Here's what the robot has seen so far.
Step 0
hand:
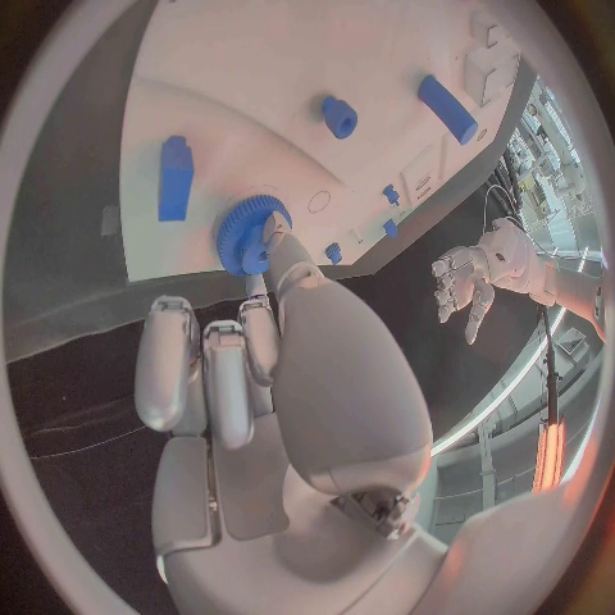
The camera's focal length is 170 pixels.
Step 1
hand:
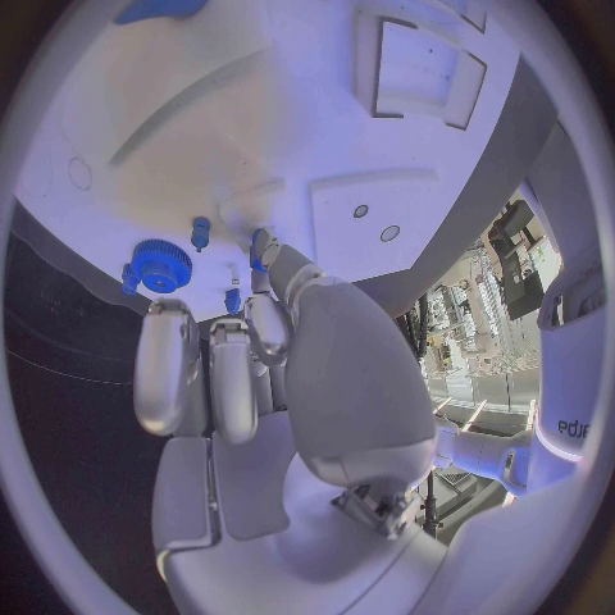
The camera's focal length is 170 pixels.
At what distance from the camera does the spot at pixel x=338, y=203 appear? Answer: Around 12.1 centimeters.
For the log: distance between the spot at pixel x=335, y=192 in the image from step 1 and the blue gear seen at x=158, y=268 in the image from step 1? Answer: Around 15.4 centimeters.
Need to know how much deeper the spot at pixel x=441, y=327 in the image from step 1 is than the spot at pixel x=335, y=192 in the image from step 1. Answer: Around 220.7 centimeters.
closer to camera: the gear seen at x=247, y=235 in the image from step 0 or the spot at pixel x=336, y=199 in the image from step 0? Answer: The gear seen at x=247, y=235 in the image from step 0.
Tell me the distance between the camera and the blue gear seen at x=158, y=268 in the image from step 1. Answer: Around 11.7 centimeters.
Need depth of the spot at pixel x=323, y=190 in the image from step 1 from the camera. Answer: Around 11.1 centimeters.
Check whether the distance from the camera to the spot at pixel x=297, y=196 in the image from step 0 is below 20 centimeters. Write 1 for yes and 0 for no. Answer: 1
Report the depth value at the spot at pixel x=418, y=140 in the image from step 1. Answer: Around 8.1 centimeters.
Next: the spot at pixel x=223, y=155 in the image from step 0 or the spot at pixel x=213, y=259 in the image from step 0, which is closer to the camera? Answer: The spot at pixel x=223, y=155 in the image from step 0.
